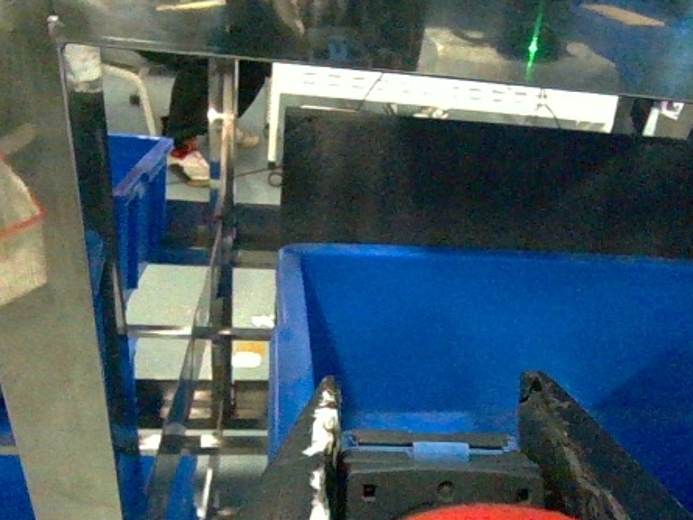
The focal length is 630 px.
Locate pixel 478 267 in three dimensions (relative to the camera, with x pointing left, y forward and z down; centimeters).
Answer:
(-10.9, 51.1, 0.6)

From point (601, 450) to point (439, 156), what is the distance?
0.430 meters

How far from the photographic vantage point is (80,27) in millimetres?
167

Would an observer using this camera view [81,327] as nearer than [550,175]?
Yes

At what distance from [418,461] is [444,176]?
43.0 centimetres

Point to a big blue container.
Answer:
(567, 319)

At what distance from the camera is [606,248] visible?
1.763ft

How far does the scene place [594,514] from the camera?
73mm

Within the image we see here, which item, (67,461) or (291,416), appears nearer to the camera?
(67,461)

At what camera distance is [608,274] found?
1.739 feet

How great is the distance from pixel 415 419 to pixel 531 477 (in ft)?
1.573

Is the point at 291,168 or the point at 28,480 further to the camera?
the point at 291,168

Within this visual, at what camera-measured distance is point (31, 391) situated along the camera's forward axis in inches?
9.19

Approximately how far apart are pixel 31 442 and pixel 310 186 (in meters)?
0.291

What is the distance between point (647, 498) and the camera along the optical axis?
0.069m

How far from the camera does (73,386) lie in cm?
23.4

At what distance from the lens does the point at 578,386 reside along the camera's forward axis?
583 millimetres

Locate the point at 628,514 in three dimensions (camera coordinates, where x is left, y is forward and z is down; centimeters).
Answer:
(-3.1, 6.7, 2.8)
